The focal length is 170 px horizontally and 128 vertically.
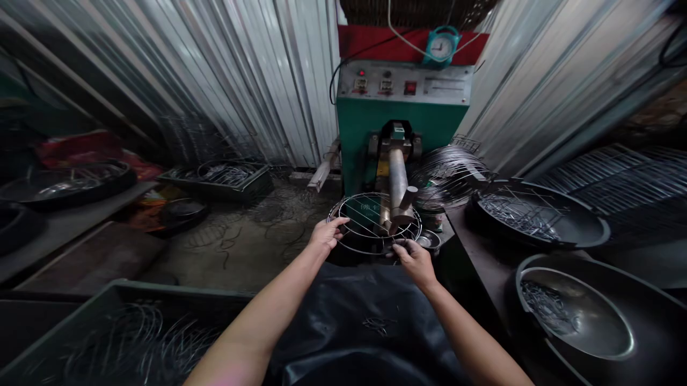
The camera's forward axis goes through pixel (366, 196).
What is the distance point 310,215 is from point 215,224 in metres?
0.710

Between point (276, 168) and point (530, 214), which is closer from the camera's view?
point (530, 214)

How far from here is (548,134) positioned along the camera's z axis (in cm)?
119.2

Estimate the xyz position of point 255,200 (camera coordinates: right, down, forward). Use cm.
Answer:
(-86.2, 4.3, 131.5)

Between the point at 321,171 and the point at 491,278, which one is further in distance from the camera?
the point at 491,278

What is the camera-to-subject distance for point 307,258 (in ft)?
1.070

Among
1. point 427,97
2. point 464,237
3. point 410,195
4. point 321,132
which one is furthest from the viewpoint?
point 321,132

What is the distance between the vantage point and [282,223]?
124.5 centimetres

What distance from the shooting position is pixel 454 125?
498mm

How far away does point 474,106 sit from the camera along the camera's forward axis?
1001mm

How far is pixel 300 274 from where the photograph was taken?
0.305m

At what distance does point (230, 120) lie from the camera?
1138 mm

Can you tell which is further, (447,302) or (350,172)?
(350,172)

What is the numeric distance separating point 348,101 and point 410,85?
167mm

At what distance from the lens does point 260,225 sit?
49.32 inches

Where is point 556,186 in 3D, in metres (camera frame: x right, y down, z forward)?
(1.184, -0.083, 1.063)

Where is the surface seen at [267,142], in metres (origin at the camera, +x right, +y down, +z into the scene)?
(-0.752, -0.540, 1.289)

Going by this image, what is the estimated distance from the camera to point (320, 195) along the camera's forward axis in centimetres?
133.4

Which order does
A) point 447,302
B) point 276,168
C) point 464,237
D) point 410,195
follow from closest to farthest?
point 410,195
point 447,302
point 464,237
point 276,168

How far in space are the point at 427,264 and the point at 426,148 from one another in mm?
448

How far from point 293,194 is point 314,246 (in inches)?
48.77

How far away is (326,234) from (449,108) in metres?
0.535

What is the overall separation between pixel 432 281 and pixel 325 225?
25.7cm
